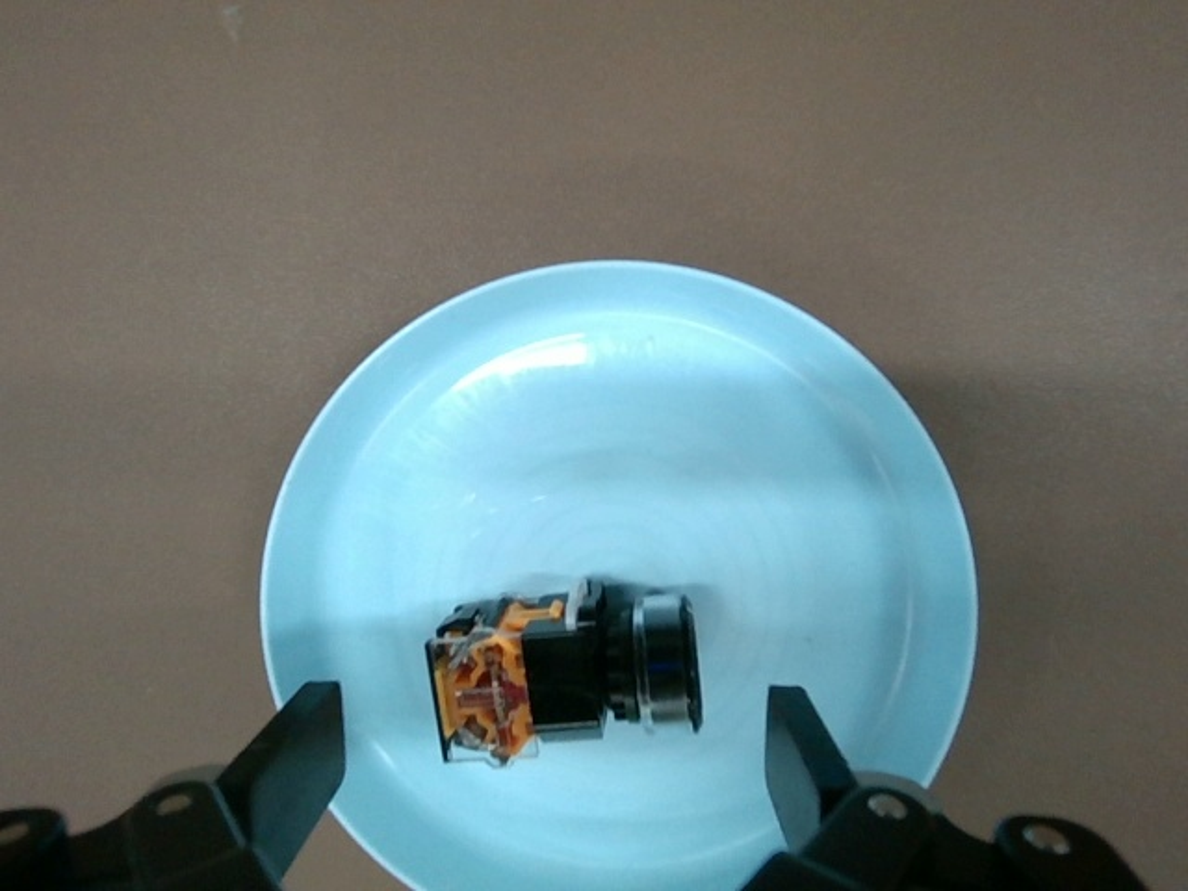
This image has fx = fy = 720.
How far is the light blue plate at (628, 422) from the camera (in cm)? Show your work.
Real span ≈ 18.2 cm
Opposite edges: (264, 576), (973, 576)
Span in pixels = 973 - 264 = 709 px
Depth = focal length * real span / span in pixels = 720 * 18.2 / 709 = 18.5 cm
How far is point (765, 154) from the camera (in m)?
0.19
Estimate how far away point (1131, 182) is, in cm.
18.7
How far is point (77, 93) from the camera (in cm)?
19.6
